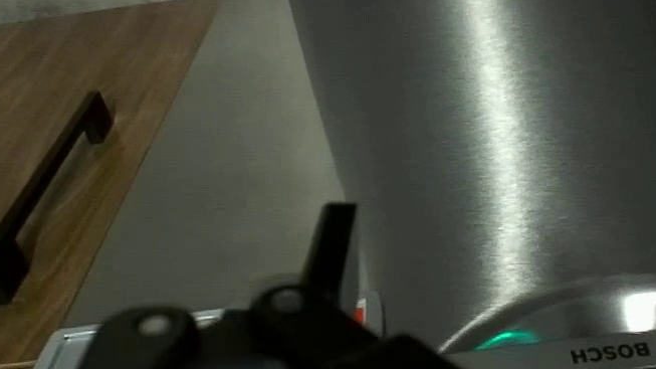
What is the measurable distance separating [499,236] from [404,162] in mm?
103

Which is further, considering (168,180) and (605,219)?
(168,180)

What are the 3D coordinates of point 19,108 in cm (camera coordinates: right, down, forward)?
(-28.7, -7.3, 73.0)

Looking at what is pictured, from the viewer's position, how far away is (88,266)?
0.505 metres

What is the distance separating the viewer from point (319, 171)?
0.505m

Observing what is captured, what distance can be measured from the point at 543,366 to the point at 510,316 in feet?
0.160

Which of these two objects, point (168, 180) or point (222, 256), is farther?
point (168, 180)

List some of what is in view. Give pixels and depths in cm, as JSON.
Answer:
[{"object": "machine", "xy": [410, 93], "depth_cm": 57.4}]

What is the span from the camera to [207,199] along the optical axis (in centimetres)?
50.1

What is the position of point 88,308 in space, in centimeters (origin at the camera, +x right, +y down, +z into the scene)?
(-13.1, 6.8, 43.3)

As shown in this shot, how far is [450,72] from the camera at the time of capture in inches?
23.30

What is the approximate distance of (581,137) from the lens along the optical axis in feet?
1.578

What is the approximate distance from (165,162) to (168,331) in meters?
0.452

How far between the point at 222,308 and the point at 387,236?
101 millimetres

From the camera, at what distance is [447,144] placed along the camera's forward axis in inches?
19.85

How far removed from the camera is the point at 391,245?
1.400 feet

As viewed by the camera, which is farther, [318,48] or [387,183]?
[318,48]

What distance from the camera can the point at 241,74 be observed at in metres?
0.656
